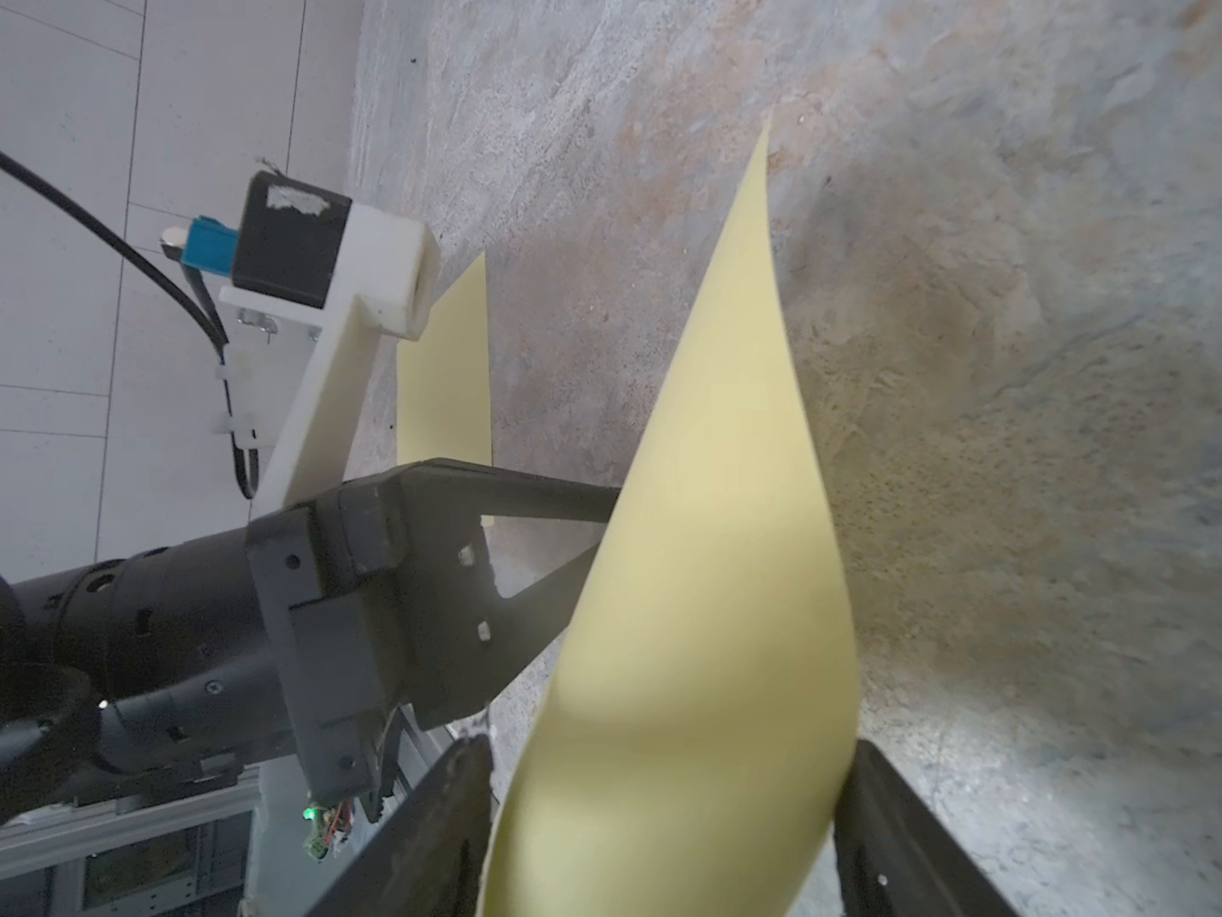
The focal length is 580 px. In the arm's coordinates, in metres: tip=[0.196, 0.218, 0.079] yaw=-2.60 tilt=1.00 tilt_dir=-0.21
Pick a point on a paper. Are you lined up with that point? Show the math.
Paper: pixel (709, 736)
Where the gripper would land if lowered straight down: (661, 763)
Gap right in the picture ≈ 0.016 m
Gap up in the picture ≈ 0.009 m
Picture right, in the arm's axes = (cos(yaw), sin(yaw)) = (cos(-2.60), sin(-2.60)) = (-0.857, -0.516)
Picture up, in the arm's axes = (-sin(yaw), cos(yaw)) = (0.516, -0.857)
Move = gap right · picture right + gap up · picture up = 0.016 · (-0.857, -0.516) + 0.009 · (0.516, -0.857) = (-0.009, -0.016) m
Target = tip + move = (0.196, 0.218) + (-0.009, -0.016) = (0.187, 0.202) m
Length of the move = √((-0.009)² + (-0.016)²) = 0.018 m
Lined up (within 0.02 m)? 0.018 < 0.02, so yes
